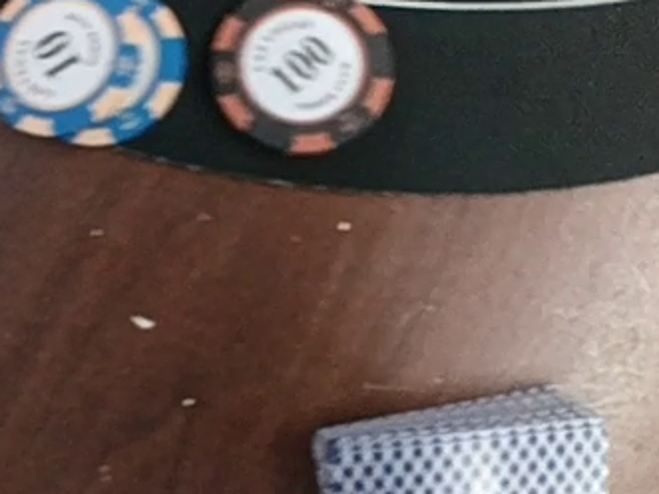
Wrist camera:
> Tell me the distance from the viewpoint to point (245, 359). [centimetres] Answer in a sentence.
That's 15.3 cm.
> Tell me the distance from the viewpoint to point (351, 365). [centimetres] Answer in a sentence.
That's 15.3 cm.
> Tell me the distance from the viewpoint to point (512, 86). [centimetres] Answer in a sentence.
That's 15.3 cm.
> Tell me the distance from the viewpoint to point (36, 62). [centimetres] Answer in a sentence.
That's 14.2 cm.
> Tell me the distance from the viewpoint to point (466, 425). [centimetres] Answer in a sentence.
That's 14.0 cm.
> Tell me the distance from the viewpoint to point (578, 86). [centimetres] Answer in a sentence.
That's 15.4 cm.
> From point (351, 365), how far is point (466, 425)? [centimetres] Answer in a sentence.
It's about 3.0 cm.
